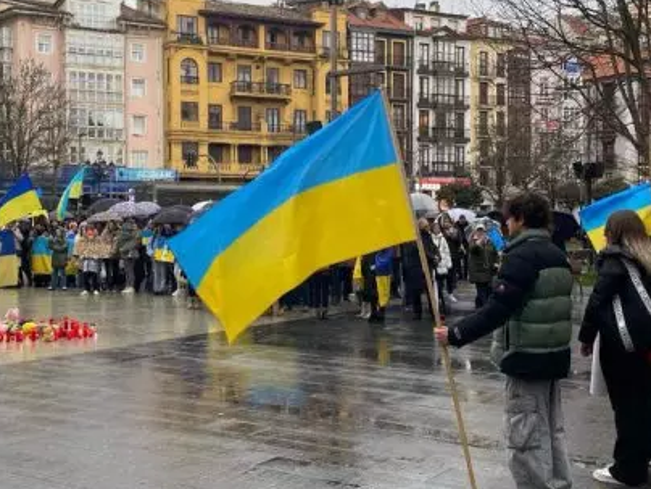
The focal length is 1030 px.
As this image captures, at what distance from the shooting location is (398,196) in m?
5.96

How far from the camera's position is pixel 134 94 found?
73873 millimetres

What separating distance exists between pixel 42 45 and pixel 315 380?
211 feet

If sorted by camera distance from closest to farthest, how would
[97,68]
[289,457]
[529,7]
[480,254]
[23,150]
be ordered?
[289,457], [480,254], [529,7], [23,150], [97,68]

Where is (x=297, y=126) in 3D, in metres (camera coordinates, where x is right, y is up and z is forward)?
(-2.20, 9.13, 79.69)

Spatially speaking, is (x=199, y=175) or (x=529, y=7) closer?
(x=529, y=7)

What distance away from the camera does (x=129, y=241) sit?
23.2 metres

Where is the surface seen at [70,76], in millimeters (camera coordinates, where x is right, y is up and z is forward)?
(-17810, 11686, 71117)

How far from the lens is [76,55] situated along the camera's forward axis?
7131 cm

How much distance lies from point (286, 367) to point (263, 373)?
0.57 meters

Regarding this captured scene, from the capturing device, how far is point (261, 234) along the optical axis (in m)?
5.83

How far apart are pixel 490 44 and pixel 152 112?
172ft

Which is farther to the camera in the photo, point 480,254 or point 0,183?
point 0,183

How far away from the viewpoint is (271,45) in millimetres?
78288

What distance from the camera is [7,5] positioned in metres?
71.6

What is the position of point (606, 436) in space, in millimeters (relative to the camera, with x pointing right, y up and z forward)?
(2212, -1510, 8173)

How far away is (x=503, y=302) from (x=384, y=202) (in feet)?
2.94

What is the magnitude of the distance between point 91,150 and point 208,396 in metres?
64.2

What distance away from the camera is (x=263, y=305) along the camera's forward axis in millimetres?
5732

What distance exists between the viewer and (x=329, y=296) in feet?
65.2

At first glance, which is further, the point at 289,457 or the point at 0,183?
the point at 0,183

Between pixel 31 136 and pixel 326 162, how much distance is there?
51546 mm

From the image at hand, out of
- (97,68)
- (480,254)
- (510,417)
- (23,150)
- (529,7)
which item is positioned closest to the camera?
(510,417)
